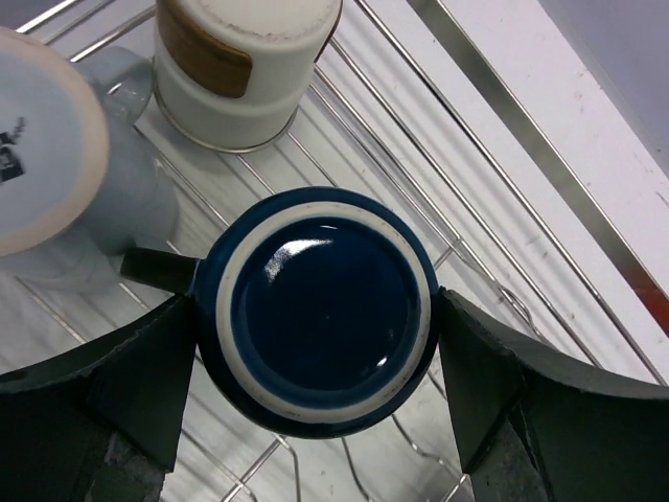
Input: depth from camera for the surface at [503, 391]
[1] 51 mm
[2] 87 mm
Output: 2
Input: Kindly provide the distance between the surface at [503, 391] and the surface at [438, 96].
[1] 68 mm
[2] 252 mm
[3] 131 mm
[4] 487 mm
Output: 2
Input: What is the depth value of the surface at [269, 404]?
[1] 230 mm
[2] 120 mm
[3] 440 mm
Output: 2
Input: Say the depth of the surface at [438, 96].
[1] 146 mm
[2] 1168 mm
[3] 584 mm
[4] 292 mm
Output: 4
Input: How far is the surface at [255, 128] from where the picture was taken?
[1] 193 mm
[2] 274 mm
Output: 1
